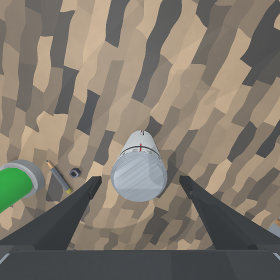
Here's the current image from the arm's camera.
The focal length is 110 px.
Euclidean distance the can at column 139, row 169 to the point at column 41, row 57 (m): 0.270
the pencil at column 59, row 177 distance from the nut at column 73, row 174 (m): 0.032
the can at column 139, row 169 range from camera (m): 0.092
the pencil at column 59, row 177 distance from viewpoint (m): 0.240
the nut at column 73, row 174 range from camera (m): 0.242
